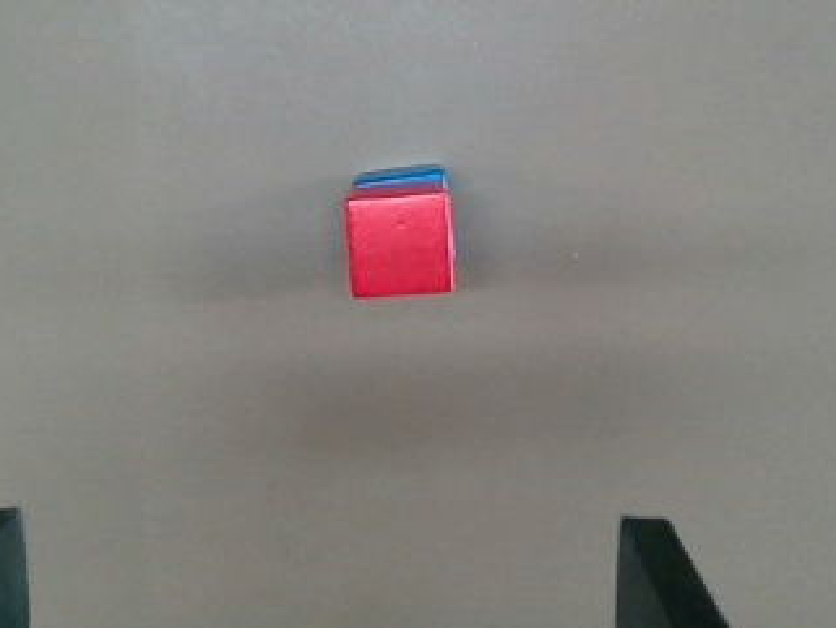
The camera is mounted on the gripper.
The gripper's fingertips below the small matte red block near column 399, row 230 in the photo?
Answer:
Yes.
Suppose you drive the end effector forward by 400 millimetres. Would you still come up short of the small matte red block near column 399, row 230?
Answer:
No.
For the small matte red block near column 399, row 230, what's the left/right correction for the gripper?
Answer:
0.015 metres to the right, roughly.
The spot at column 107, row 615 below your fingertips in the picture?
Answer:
Yes.
